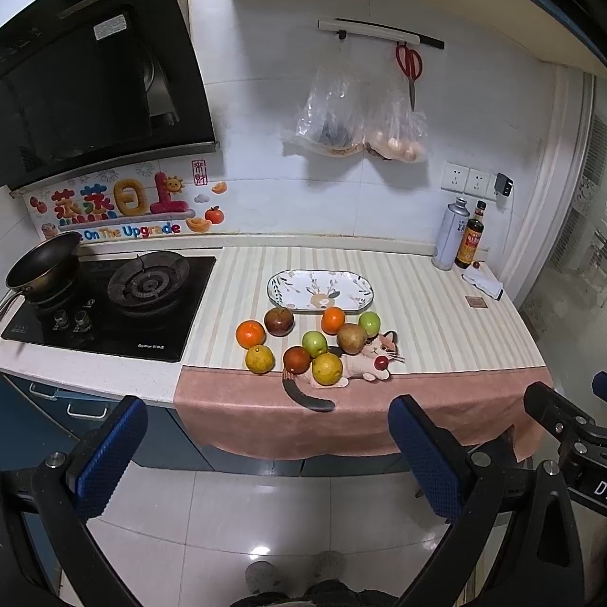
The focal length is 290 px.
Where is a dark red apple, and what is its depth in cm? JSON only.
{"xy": [278, 320], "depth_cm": 64.2}
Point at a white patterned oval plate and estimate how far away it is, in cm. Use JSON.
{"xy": [320, 291], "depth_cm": 77.0}
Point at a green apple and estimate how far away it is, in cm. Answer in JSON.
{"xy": [314, 344], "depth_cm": 59.4}
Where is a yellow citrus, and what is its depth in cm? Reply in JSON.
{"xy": [327, 368], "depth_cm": 54.5}
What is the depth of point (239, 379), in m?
0.59
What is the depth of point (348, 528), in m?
0.92
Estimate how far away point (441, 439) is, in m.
0.08
